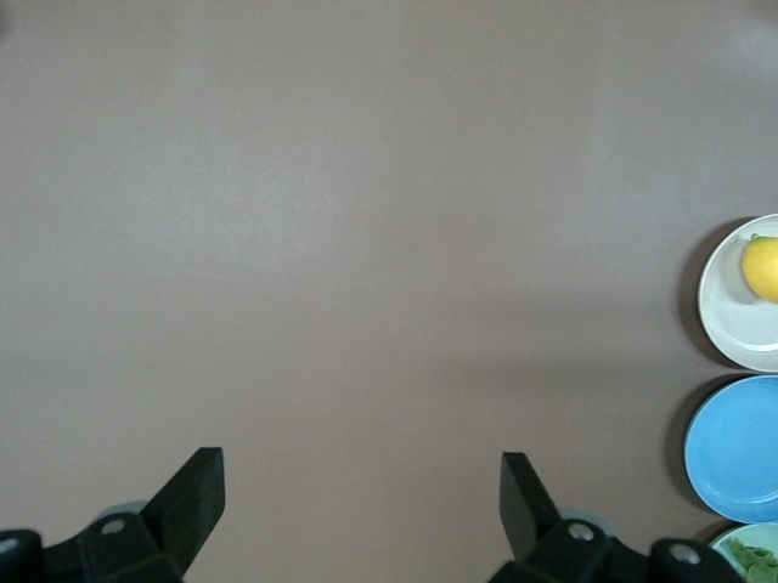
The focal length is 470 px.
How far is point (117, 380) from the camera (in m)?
0.594
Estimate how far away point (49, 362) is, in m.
0.593
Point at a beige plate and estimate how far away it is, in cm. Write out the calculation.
Location: (729, 316)
Edges: (737, 227), (737, 363)
Size in pixels = 363 − 227 = 136 px
Actual size ≈ 16.4 cm
Distance = focal length × actual size / size in pixels = 470 × 16.4 / 136 = 56.7 cm
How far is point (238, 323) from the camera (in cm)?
58.7
